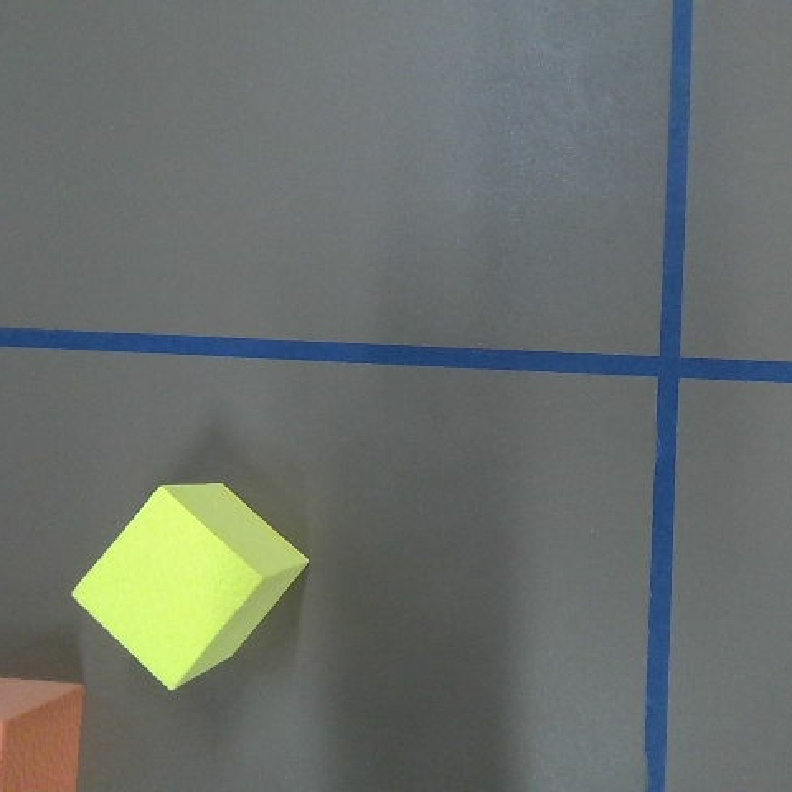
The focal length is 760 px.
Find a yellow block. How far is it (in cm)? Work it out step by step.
Location: (190, 583)
Edges: (126, 649), (251, 509)
Span in pixels = √((251 − 126)² + (649 − 509)²) = 188 px
Physical span ≈ 8.1 cm
Distance = focal length × physical span / span in pixels = 760 × 8.1 / 188 = 32.7 cm
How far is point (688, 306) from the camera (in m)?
0.373
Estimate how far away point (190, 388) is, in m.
0.392
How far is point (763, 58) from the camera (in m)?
0.382
